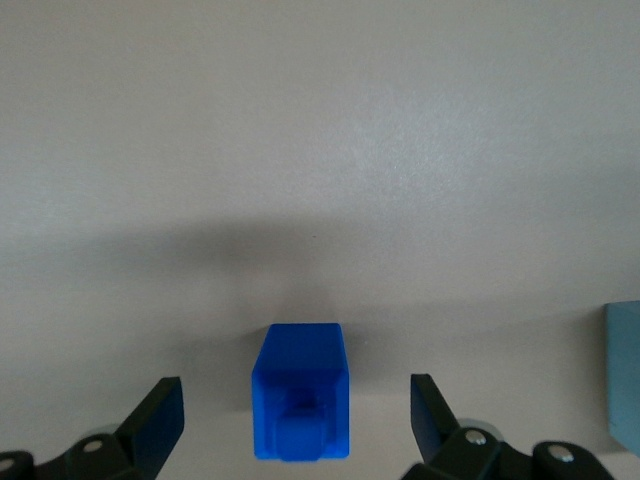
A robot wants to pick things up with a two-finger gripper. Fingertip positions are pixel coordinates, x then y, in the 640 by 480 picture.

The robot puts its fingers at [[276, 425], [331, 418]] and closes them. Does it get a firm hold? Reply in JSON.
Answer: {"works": false, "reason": "too_narrow"}

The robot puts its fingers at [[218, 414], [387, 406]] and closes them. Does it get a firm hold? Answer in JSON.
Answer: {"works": true}

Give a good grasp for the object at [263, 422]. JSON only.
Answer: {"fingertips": [[236, 396], [367, 394]]}

